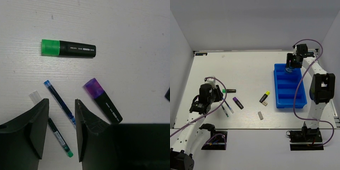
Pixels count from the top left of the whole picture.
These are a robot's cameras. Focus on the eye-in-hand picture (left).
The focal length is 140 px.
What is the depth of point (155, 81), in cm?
31.2
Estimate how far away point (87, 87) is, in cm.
26.7
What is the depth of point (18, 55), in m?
0.25
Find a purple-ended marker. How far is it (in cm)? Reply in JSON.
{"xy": [102, 100], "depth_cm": 26.8}
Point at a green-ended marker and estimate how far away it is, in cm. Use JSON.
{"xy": [69, 48], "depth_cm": 25.5}
